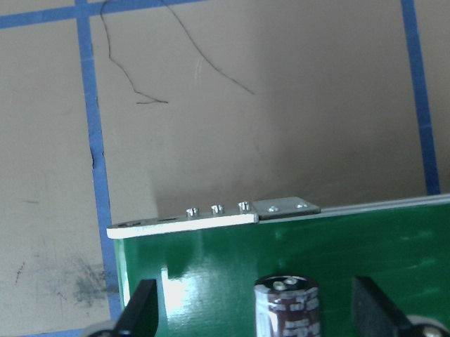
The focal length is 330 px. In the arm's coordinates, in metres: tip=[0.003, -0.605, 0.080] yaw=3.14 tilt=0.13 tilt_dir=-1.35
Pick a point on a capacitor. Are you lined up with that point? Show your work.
Capacitor: pixel (287, 307)
Where the gripper would land: (251, 278)
Gap right in the image ~ 0.018 m
Gap up in the image ~ -0.011 m
Image right, in the arm's axes = (cos(yaw), sin(yaw)) = (cos(3.14), sin(3.14)) = (-1.000, 0.002)
Image up, in the arm's axes = (-sin(yaw), cos(yaw)) = (-0.002, -1.000)
Move = gap right * image right + gap up * image up = 0.018 * (-1.000, 0.002) + (-0.011) * (-0.002, -1.000) = (-0.018, 0.011) m
New position = tip + move = (0.003, -0.605) + (-0.018, 0.011) = (-0.015, -0.594) m
Length of the move = sqrt((-0.018)**2 + 0.011**2) = 0.021 m
Lined up (within 0.02 m)? 0.021 >= 0.02, so no
